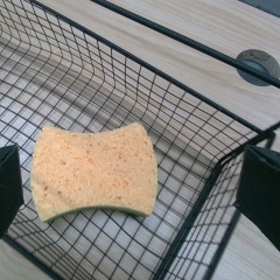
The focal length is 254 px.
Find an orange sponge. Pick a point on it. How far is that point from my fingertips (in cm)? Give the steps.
Where the fingertips would meet: pixel (128, 159), depth ≈ 11.2 cm
Orange sponge: pixel (95, 169), depth ≈ 19.9 cm
Forward = object depth - fingertip depth = 19.9 - 11.2 = 8.7 cm
Right of the fingertips ≈ -1.9 cm
Down from the fingertips ≈ 1.5 cm
Distance = √(forward² + right² + down²) = √(8.7² + (-1.9)² + 1.5²) = 9.0 cm
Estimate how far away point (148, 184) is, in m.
0.20
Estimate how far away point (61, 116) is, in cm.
24.8
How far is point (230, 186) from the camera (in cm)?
22.4
